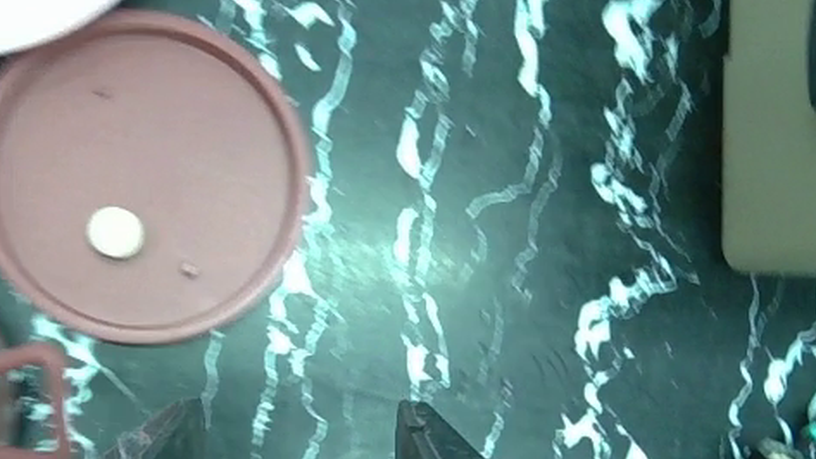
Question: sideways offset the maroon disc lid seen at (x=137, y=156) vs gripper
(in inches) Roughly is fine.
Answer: left: 3 in

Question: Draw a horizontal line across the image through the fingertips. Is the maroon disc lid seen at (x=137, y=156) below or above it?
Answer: above

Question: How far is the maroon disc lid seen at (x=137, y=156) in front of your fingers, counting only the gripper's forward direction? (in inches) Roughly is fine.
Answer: 8 in

